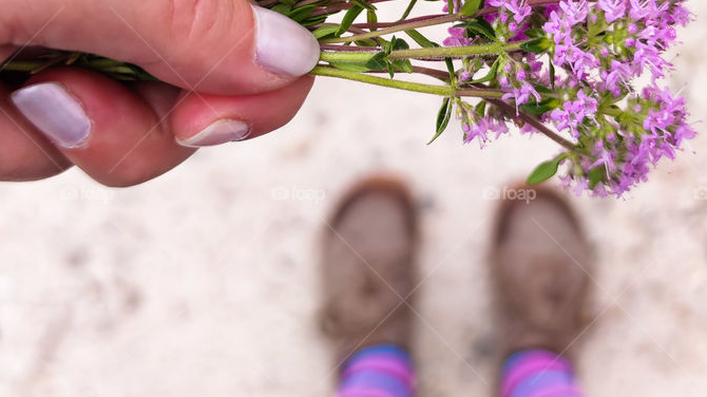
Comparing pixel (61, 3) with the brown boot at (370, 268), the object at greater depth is the brown boot at (370, 268).
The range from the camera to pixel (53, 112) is 26.1 inches.
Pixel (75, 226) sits 39.8 inches from the camera.
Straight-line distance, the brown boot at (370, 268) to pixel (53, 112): 16.1 inches.
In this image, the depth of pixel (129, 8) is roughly 23.2 inches.
